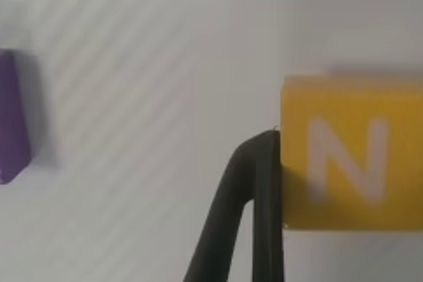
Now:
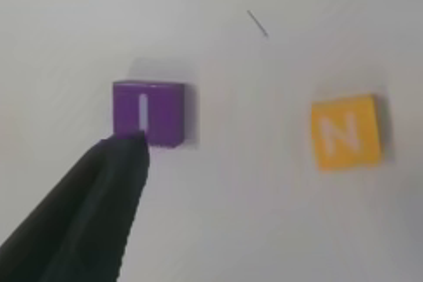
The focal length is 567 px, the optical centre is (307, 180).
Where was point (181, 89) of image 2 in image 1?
[9, 63]
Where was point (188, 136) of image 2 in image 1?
[39, 152]
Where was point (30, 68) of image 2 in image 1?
out of view
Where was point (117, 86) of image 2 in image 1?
out of view
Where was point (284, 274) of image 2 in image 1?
out of view
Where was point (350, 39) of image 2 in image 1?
out of view
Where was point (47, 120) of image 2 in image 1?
out of view
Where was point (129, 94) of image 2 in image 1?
out of view
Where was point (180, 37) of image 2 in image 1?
out of view
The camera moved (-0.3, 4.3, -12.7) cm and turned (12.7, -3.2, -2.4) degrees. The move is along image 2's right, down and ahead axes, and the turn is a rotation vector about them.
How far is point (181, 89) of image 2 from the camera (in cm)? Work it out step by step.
Same point in image 1: (9, 63)
Lens distortion: small
Without the rotation = (9, 63) rotated by (-12.7, 3.2, 2.4) degrees = (57, 181)
Shift in x = 57 - 181 = -124 px
Pixels from centre = 57 - 307 = -250 px
Depth = (focal length · move right - pixels from centre · move ahead) / shift = (567 · (-0.3) - (-250) · (-12.7)) / (-124) = (-170.1 - 3175) / (-124) = -3345.1 / (-124) = 27.0 cm
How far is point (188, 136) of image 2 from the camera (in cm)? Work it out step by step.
Same point in image 1: (39, 152)
Lens distortion: small
Without the rotation = (39, 152) rotated by (-12.7, 3.2, 2.4) degrees = (73, 267)
Shift in y = 267 - 136 = 131 px
Pixels from centre = 267 - 180 = 87 px
Depth = (focal length · move down - pixels from centre · move ahead) / shift = (567 · 4.3 - 87 · (-12.7)) / 131 = (2438.1 - (-1104.9)) / 131 = 3543 / 131 = 27.0 cm
